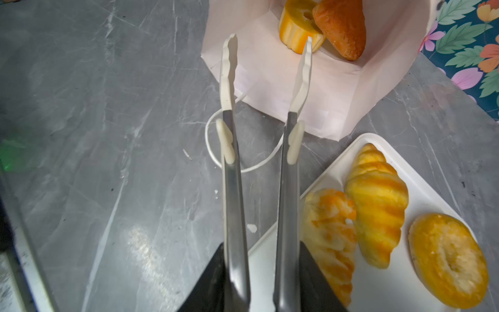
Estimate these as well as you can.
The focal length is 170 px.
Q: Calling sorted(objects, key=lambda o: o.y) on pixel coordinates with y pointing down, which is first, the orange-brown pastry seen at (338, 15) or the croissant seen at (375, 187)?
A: the orange-brown pastry
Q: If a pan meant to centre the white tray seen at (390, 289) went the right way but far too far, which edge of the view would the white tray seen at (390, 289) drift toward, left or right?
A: left
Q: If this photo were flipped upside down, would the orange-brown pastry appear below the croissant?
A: yes
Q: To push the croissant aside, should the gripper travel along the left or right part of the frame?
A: right
